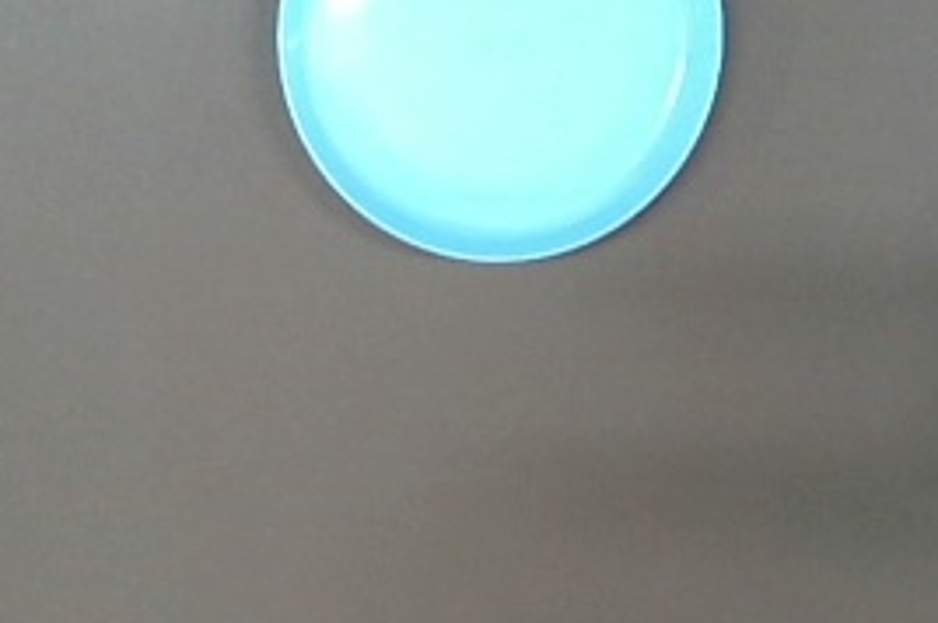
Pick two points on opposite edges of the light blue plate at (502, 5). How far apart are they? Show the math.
Actual span ≈ 18.6 cm
Opposite edges: (281, 35), (722, 35)
Apparent span = 722 − 281 = 441 px
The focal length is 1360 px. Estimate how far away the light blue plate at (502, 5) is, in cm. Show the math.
Depth = focal length × actual span / apparent span = 1360 × 18.6 / 441 = 57.4 cm
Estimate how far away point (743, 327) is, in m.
0.61
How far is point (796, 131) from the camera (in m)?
0.59
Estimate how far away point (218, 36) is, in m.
0.59
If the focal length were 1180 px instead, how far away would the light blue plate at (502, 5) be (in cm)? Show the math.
Depth = focal length × actual span / apparent span = 1180 × 18.6 / 441 = 49.8 cm
